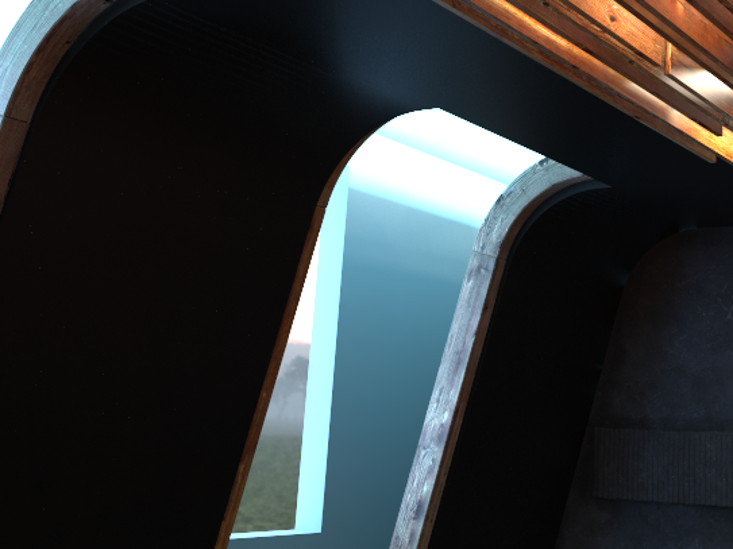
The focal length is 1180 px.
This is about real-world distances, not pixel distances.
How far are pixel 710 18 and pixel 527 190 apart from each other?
3330 millimetres

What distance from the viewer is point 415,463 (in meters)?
6.92

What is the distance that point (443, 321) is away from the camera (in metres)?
8.46

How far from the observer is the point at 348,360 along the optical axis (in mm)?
7594

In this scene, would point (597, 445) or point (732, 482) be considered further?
point (597, 445)

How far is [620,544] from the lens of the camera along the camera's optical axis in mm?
7851

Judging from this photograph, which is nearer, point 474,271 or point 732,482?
point 474,271

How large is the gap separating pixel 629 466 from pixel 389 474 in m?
1.57

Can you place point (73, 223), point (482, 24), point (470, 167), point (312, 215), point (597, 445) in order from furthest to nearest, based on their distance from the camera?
point (470, 167), point (597, 445), point (312, 215), point (73, 223), point (482, 24)

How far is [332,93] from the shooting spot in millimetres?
4914

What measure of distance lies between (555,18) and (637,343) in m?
4.69

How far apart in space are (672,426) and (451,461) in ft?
5.63

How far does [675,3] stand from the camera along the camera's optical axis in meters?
3.49

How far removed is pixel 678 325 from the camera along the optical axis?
779 centimetres

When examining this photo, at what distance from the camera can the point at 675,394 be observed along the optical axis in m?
7.74

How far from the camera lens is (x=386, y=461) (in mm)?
7892

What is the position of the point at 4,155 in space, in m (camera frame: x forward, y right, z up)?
(4.21, -1.24, 0.42)

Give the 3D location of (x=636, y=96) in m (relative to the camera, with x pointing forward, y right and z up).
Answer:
(4.41, 1.03, 0.67)

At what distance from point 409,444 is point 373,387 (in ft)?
1.86

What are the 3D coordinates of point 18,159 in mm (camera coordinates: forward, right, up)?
(4258, -1209, 408)

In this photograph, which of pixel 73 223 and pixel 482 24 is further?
pixel 73 223

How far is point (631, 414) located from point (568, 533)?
90cm

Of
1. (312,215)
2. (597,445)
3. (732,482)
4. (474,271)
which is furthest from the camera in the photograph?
(597,445)
